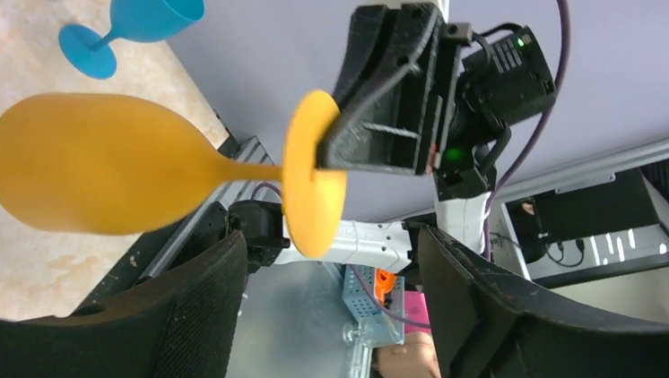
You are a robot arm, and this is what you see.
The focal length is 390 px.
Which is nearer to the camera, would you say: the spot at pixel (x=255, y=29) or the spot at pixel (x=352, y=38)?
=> The spot at pixel (x=352, y=38).
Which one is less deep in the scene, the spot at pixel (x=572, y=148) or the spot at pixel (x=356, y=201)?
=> The spot at pixel (x=572, y=148).
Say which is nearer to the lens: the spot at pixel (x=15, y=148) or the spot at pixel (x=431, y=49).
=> The spot at pixel (x=15, y=148).
